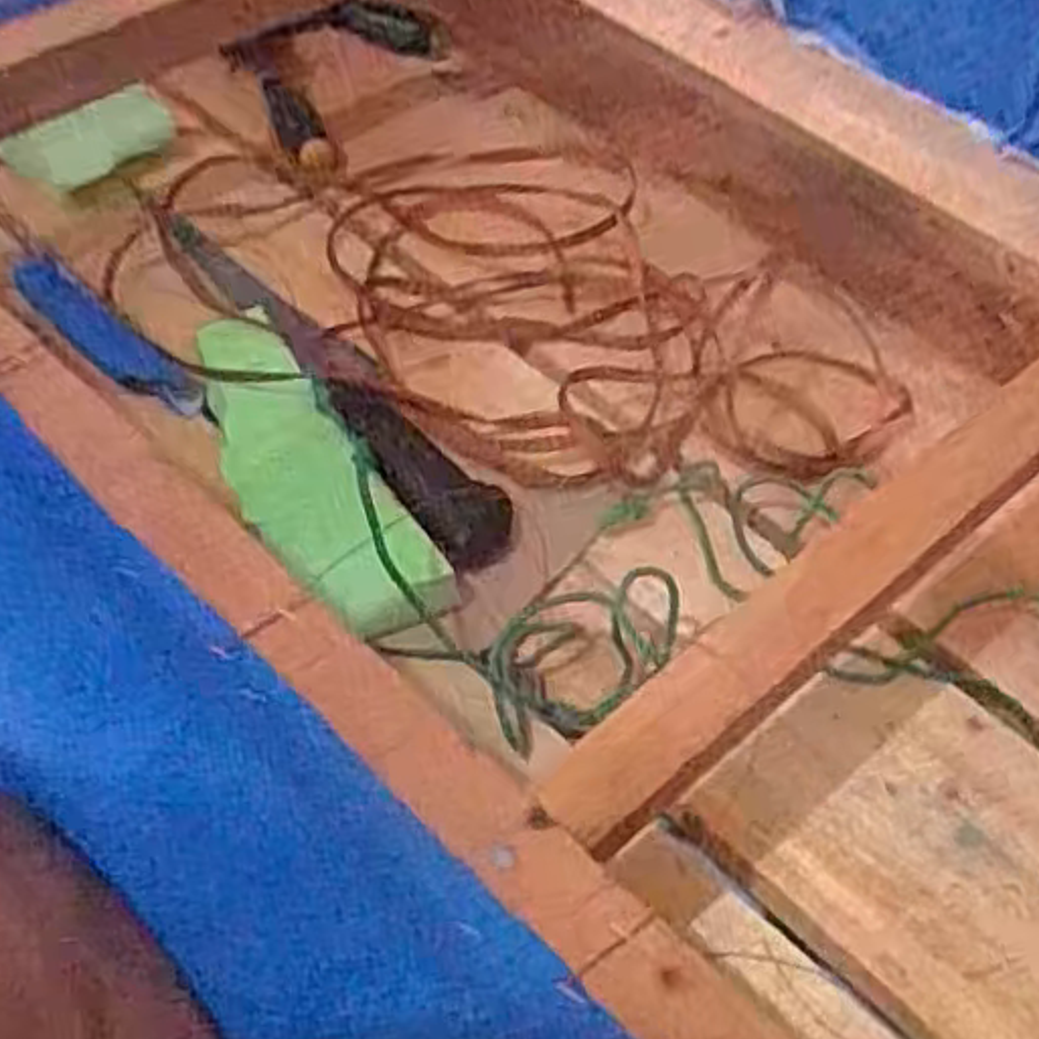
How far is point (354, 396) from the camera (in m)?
0.631
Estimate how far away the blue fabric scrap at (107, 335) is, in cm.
65.0
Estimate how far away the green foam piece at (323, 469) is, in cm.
58.2
